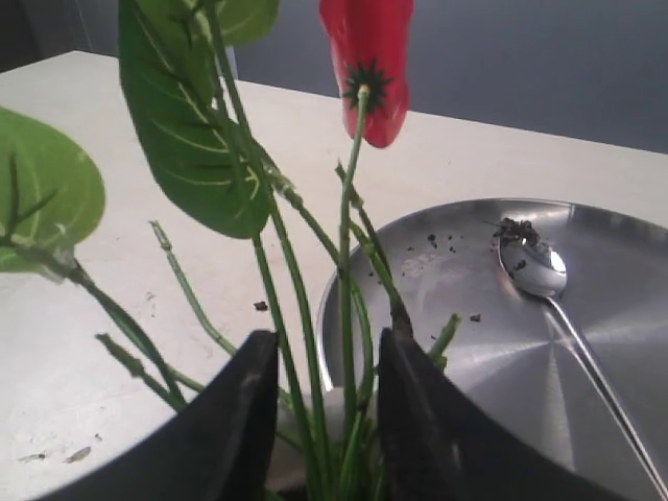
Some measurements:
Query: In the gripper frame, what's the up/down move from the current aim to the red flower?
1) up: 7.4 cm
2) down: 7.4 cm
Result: 1
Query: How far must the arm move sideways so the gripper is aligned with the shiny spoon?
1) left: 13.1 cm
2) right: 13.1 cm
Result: 2
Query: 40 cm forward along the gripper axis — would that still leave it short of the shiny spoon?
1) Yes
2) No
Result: 2
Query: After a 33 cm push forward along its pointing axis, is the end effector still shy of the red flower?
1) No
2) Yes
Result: 1
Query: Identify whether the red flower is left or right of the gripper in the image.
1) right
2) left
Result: 1
